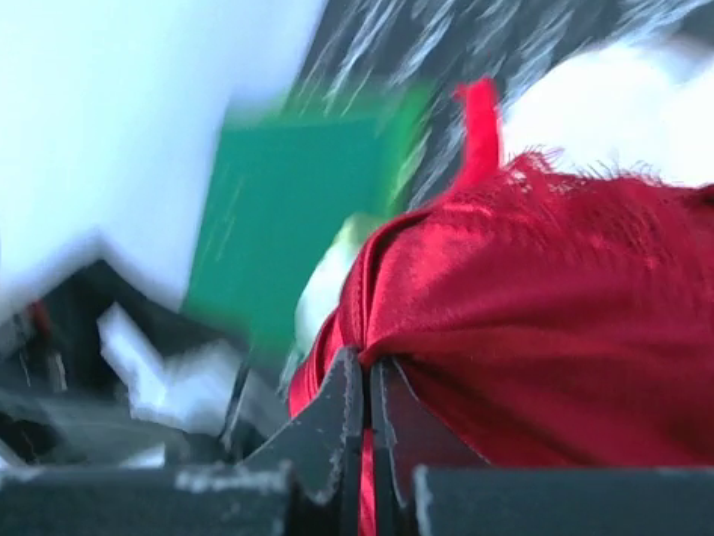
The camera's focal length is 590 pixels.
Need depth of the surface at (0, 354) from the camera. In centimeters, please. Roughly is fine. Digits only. 31
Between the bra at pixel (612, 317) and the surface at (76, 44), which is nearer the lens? bra at pixel (612, 317)
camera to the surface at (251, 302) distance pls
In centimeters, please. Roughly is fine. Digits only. 75
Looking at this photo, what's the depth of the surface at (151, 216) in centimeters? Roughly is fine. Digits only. 84
